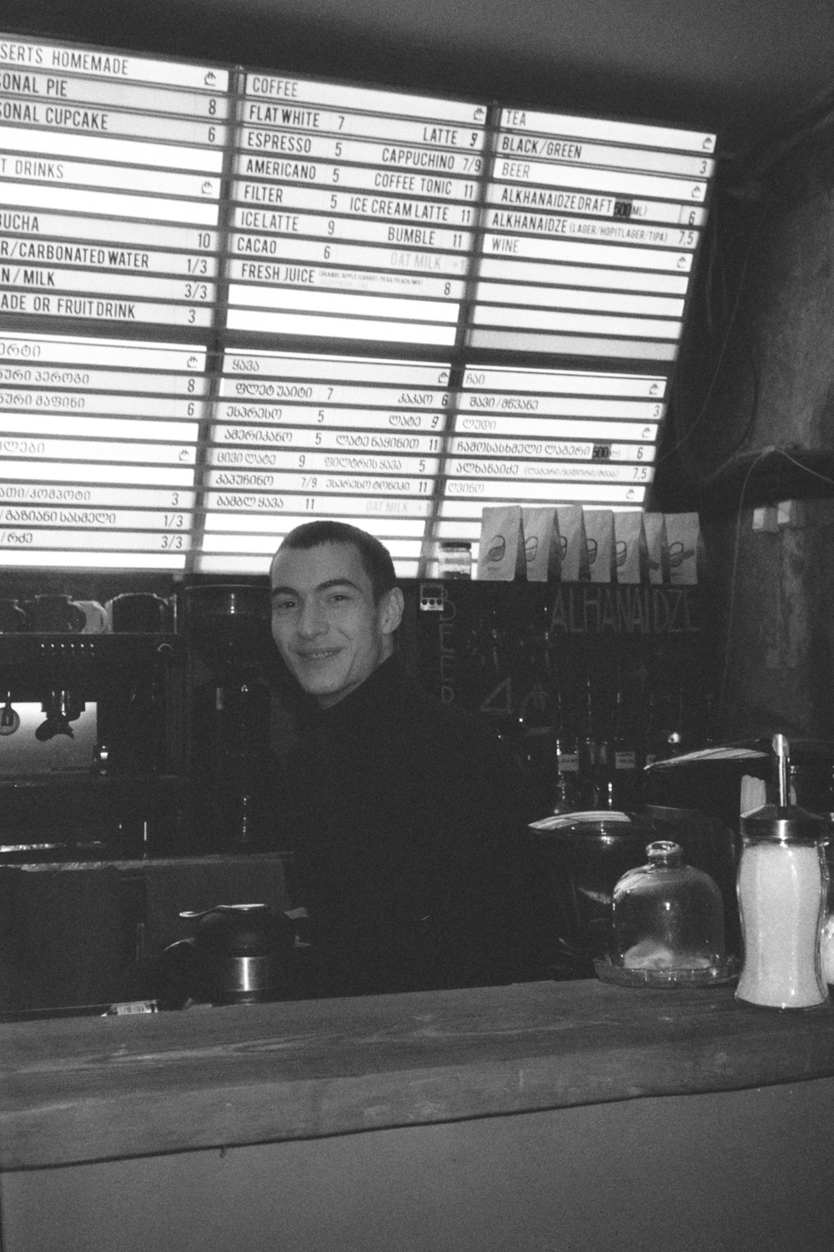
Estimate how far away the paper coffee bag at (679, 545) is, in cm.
457.0
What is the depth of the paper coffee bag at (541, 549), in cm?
434.8
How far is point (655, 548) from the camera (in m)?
4.54
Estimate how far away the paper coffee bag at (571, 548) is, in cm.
439.5
